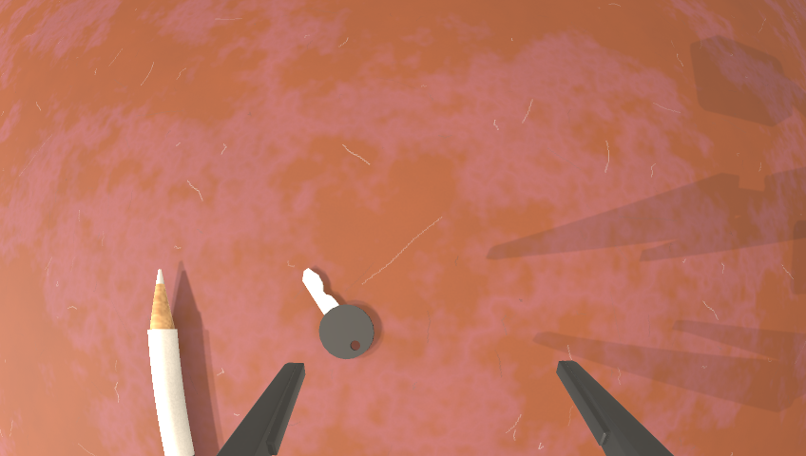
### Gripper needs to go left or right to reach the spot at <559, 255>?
Easy: right.

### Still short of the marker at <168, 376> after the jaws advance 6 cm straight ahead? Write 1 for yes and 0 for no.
0

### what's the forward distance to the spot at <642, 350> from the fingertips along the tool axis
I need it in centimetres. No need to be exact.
Roughly 4 cm.

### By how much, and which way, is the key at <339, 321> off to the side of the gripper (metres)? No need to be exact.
Something like 0.03 m to the left.

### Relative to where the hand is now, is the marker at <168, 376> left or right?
left

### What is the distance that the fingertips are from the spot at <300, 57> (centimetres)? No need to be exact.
Distance is 17 cm.

